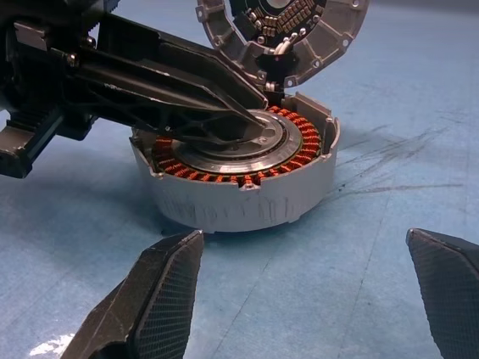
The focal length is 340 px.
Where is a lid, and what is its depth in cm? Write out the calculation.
Pixel: (281, 42)
Edges: (212, 45), (349, 45)
Apparent size = 349 − 212 = 137 px
Physical size ≈ 7.6 cm
Depth = focal length × physical size ÷ apparent size = 340 × 7.6 ÷ 137 = 18.9 cm
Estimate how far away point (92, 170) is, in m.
0.18
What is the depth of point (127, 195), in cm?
16.9
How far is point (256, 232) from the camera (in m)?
0.15
